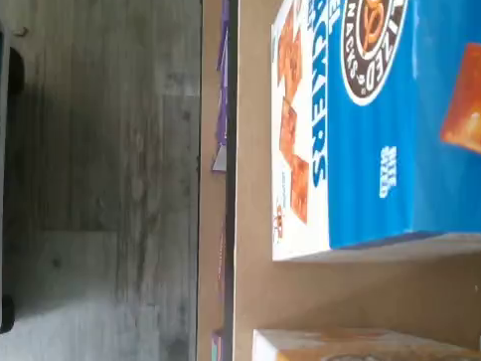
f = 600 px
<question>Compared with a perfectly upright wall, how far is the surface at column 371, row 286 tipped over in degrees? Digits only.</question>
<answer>90</answer>
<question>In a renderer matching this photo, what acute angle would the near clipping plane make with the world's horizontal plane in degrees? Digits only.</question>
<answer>12</answer>
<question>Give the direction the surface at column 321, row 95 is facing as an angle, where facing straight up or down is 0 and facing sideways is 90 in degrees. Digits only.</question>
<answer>88</answer>
